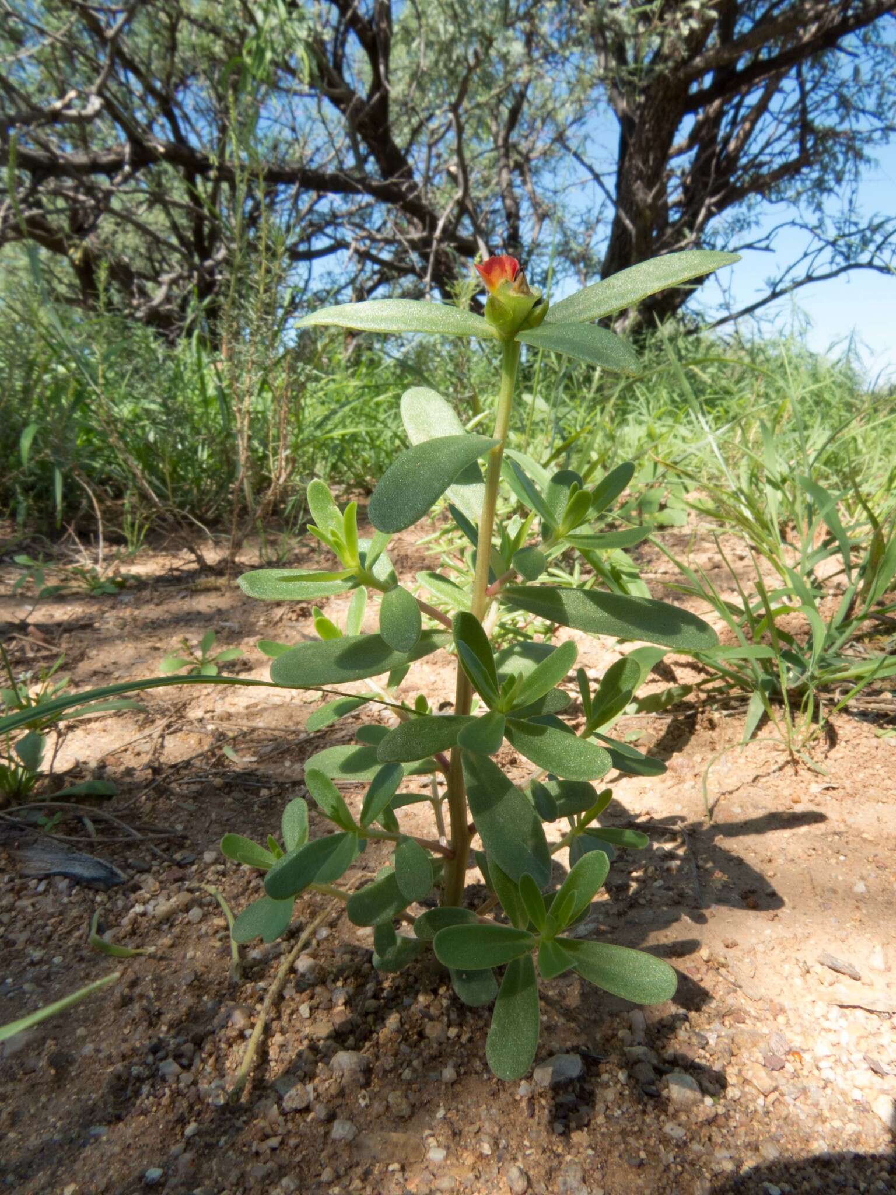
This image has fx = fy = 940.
Would you mind estimating how wide the red flower bud at (510, 296) is (mm)?
Answer: About 8 millimetres across.
length the dry stick at (270, 1003) please
(in mm)
Answer: Looks like 35 millimetres.
How long is the plant stem at (476, 608) physically (mm)?
Answer: It's 87 millimetres long.
camera to the red flower bud at (510, 296) distance pls
(in mm)
Answer: 127 millimetres.
